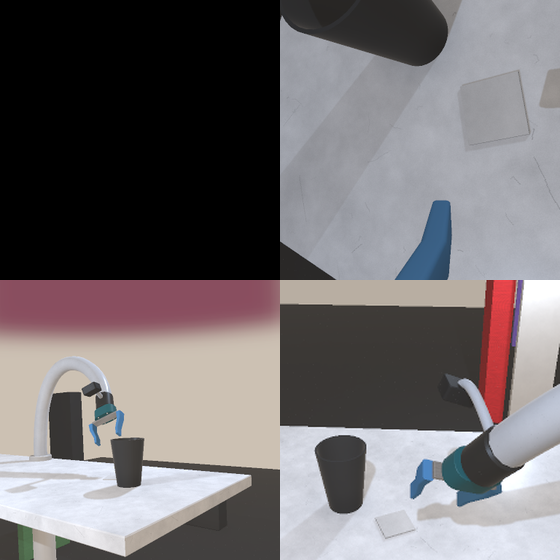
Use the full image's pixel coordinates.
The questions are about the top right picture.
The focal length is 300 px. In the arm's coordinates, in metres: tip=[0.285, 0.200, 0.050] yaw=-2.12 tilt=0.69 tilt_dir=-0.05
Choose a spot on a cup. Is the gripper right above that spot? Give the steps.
Cup: pixel (378, 11)
Spot straight below the gripper: (557, 195)
Offset right in the picture ≈ -0.091 m
Offset up in the picture ≈ 0.119 m
Picture right, in the arm's axes = (cos(yaw), sin(yaw)) = (cos(-2.12), sin(-2.12)) = (-0.522, -0.853)
Picture up, in the arm's axes = (-sin(yaw), cos(yaw)) = (0.853, -0.522)
Move = offset right × picture right + offset up × picture up = -0.091 × (-0.522, -0.853) + 0.119 × (0.853, -0.522) = (0.149, 0.016) m
Target = tip + move = (0.285, 0.200) + (0.149, 0.016) = (0.434, 0.216) m
Distance to move = √(0.149² + 0.016²) = 0.150 m
Lined up (within 0.02 m)? 0.150 ≥ 0.02, so no
